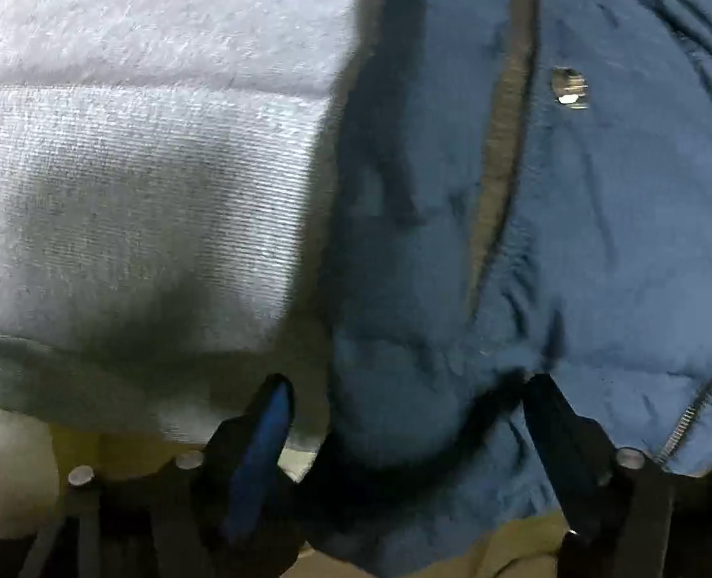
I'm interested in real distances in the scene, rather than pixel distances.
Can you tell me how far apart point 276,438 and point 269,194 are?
64 millimetres

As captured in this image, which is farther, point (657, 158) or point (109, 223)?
point (657, 158)

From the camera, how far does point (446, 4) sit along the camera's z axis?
0.102m

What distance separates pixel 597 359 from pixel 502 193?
0.229ft

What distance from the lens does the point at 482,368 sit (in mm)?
107

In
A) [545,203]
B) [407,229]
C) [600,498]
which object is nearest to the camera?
[600,498]

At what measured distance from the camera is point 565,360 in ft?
0.385

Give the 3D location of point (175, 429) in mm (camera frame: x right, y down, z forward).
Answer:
(-52, 40, 100)

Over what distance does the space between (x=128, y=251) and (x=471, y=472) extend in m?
0.114

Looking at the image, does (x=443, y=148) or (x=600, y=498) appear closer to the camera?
(x=600, y=498)

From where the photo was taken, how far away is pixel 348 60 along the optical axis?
0.117 meters

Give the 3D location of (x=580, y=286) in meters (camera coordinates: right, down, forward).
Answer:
(0.072, 0.000, 0.114)

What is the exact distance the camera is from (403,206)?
3.65 inches

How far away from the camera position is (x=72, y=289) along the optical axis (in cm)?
9.4

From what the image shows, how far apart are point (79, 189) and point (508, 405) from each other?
0.466 ft

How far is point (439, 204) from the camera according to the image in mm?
93

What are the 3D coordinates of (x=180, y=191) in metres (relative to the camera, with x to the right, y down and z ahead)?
(-0.050, -0.027, 0.101)

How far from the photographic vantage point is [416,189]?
0.092 m

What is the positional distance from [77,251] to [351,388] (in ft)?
0.286

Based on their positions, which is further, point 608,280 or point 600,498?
point 608,280

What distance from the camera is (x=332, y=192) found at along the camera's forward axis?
109 mm

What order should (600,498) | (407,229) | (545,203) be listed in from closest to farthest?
(600,498), (407,229), (545,203)

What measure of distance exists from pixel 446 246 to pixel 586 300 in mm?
59
